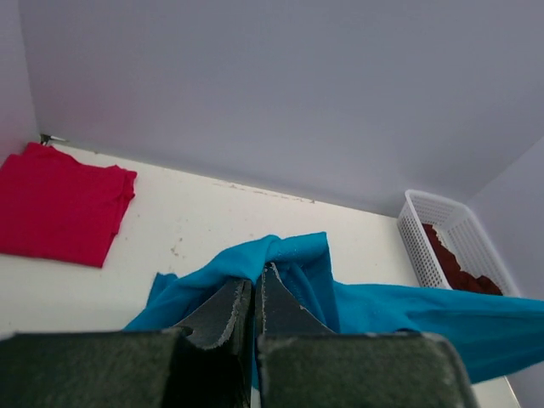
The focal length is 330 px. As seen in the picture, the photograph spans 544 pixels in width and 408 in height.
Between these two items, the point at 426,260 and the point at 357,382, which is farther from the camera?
the point at 426,260

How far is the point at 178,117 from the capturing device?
29.17 inches

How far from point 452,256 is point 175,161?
0.837 metres

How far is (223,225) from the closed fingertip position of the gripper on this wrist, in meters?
0.630

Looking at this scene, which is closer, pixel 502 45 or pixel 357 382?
pixel 357 382

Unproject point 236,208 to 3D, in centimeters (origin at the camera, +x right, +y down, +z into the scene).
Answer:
(-10.0, 0.5, 81.6)

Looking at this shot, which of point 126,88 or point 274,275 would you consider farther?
point 126,88

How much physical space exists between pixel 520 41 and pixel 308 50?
0.440 meters

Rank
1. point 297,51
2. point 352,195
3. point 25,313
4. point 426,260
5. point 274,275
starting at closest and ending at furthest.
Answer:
point 274,275
point 25,313
point 297,51
point 426,260
point 352,195

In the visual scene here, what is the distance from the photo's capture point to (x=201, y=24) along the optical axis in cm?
60.5

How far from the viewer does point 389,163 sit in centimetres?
89.5

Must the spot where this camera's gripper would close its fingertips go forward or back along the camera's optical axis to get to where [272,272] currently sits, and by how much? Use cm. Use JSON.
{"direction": "back", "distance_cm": 2.7}

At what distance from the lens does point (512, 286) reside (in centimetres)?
86.6

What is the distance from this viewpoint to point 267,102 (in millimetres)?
731

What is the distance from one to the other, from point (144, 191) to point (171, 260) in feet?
0.613

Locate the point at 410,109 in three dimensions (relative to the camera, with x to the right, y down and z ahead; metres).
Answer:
(0.314, -0.230, 0.775)

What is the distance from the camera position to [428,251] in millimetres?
834

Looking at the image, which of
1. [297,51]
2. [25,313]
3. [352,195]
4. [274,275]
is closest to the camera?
[274,275]

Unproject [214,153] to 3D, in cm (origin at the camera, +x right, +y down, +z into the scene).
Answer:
(-15.6, -13.2, 82.2)

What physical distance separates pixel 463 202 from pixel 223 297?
44.38 inches

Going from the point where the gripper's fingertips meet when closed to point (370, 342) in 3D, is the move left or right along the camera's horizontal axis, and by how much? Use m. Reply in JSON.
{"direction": "right", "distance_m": 0.017}

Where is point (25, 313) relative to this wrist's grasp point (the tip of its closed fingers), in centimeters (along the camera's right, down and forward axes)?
(-38.8, 14.3, 36.6)

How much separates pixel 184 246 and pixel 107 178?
0.212 meters

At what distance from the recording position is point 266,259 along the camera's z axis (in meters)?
0.131

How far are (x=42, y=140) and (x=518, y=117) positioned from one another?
1147 mm

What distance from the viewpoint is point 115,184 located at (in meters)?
0.678

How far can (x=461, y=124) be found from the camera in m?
0.820
